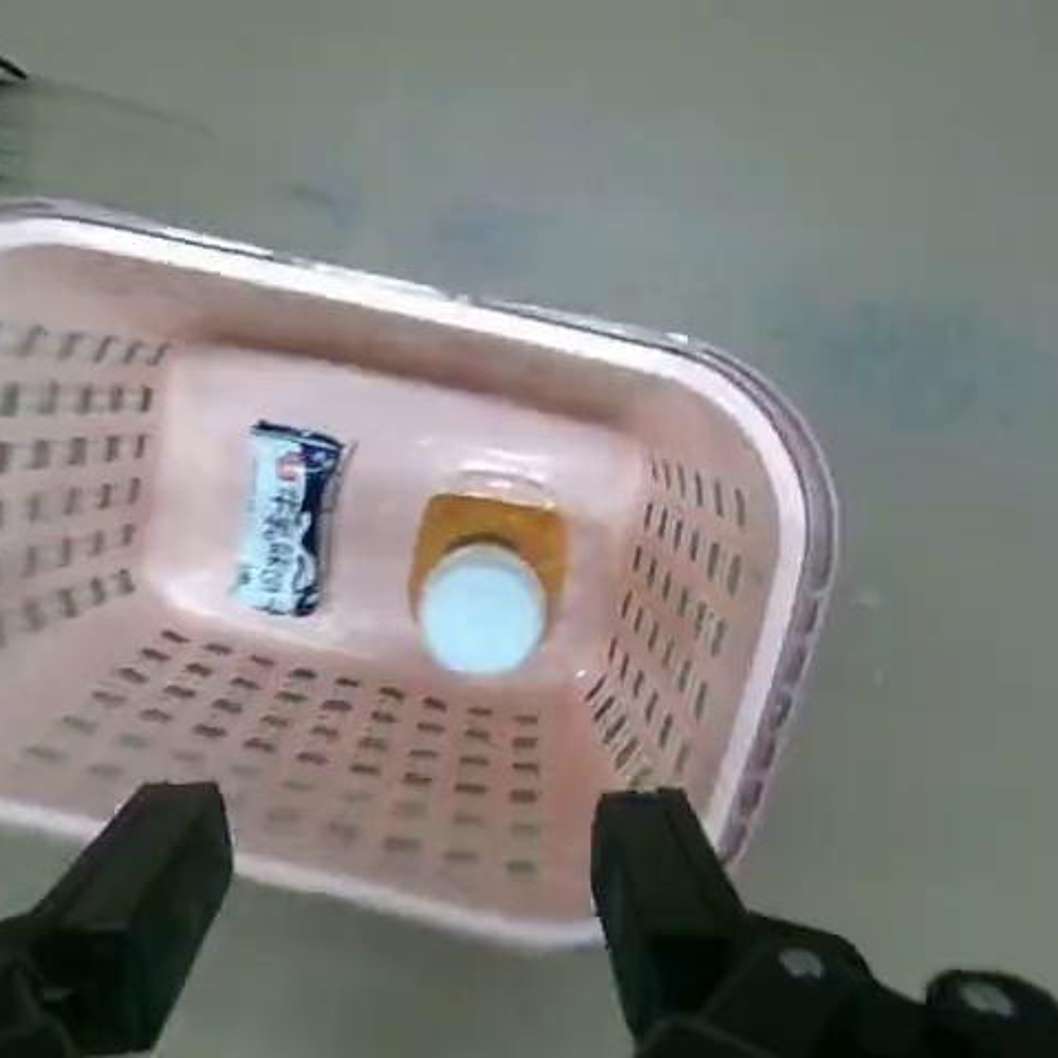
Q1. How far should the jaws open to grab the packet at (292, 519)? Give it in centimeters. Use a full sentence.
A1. In reality, the packet at (292, 519) is 4.0 cm wide.

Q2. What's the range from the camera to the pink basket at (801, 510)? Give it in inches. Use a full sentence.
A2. In camera coordinates, the pink basket at (801, 510) has a depth of 9.6 in.

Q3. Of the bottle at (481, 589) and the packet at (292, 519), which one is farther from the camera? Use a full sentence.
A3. Between the packet at (292, 519) and the bottle at (481, 589), the one lying at greater depth is the packet.

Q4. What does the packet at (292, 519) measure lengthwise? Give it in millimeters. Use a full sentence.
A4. Along its longest axis, the packet at (292, 519) measures 90 mm.

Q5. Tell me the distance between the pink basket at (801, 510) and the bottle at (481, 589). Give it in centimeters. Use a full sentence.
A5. The estimated distance from the bottle at (481, 589) to the pink basket at (801, 510) is 9.6 cm.

